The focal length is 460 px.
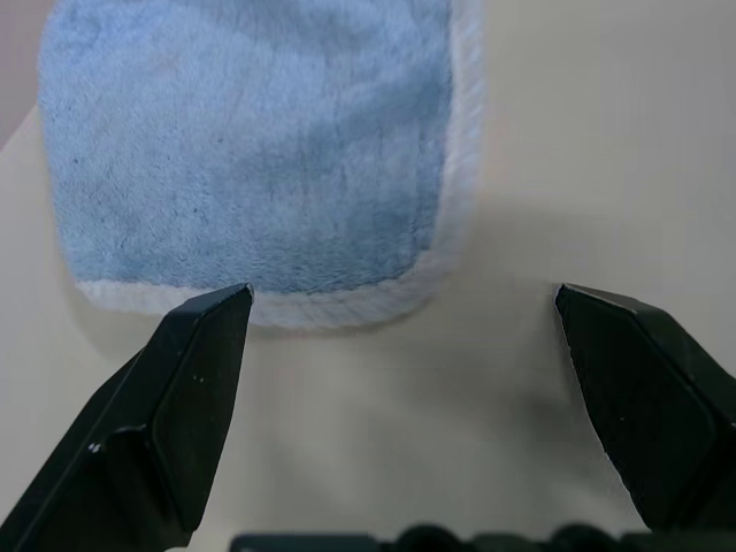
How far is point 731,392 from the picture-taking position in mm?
61

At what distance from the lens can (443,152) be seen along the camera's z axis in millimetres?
122

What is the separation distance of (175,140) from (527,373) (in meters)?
0.14

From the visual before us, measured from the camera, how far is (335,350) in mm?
120

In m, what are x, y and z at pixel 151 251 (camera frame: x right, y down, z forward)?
(-0.071, -0.009, 0.150)

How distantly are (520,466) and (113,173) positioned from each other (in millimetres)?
167

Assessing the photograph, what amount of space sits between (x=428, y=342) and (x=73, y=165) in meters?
0.16

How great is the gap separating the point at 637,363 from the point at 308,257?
0.276 feet

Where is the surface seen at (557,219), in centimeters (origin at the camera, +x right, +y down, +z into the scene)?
(4.7, -1.4, 11.1)

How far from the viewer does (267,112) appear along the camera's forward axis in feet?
0.49

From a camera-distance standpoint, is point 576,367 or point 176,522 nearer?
point 176,522

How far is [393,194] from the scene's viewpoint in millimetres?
123

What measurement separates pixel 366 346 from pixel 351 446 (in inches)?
0.97

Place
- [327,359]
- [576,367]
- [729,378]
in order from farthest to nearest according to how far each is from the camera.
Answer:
1. [327,359]
2. [576,367]
3. [729,378]

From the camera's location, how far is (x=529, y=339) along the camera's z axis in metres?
0.10

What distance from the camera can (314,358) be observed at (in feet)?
0.40

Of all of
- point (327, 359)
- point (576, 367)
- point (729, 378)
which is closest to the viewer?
point (729, 378)

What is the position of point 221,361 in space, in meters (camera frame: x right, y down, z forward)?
(-0.027, 0.016, 0.084)

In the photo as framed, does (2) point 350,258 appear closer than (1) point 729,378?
No

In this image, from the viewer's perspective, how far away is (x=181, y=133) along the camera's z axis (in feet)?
0.53

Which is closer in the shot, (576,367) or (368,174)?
(576,367)

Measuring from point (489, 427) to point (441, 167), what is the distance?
0.07 metres

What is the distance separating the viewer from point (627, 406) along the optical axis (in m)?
0.08
